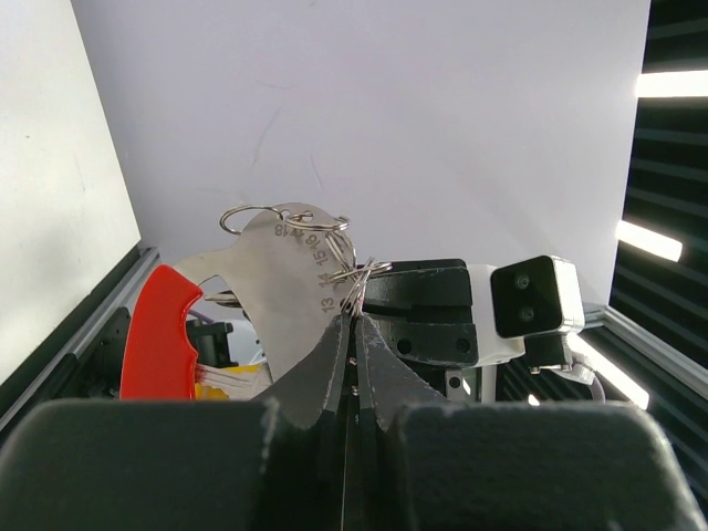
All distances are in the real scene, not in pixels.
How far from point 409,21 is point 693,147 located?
2.149 metres

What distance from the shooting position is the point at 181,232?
2.479 ft

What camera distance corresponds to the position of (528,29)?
2.317 feet

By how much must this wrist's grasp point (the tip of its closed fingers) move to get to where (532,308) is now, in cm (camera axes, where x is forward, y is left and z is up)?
(8.8, -9.8, -0.2)

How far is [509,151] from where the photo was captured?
78.0cm

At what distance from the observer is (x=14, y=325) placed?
37.8 cm

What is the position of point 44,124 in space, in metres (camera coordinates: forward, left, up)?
(0.469, 0.341, 0.162)

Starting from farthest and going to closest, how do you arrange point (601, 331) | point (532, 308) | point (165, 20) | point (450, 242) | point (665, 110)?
1. point (665, 110)
2. point (601, 331)
3. point (450, 242)
4. point (165, 20)
5. point (532, 308)

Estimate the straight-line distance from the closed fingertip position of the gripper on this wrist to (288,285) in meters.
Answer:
0.030

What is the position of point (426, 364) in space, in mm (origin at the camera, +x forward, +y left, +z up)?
(222, -36, -47)

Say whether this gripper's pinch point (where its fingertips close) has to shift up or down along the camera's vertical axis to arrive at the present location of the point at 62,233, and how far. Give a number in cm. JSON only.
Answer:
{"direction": "up", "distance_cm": 5.9}

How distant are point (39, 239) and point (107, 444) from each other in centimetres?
49.8

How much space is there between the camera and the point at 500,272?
0.255 metres

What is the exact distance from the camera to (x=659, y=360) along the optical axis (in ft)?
2.438

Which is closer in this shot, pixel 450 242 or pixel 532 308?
pixel 532 308

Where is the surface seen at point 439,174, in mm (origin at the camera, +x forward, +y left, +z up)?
(778, -149, 176)

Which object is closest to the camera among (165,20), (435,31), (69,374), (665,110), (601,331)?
(69,374)

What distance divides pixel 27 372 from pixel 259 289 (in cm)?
35.3

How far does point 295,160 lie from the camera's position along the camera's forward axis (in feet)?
2.424

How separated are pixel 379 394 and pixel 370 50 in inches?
28.03

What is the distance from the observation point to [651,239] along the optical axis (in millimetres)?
2321

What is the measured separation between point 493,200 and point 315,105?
14.49 inches

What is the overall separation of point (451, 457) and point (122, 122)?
0.782 m

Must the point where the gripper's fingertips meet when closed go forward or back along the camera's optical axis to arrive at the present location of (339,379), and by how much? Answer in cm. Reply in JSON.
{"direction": "back", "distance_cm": 6.0}

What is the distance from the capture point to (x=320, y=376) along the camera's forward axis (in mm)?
90

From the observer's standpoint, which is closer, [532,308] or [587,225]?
[532,308]
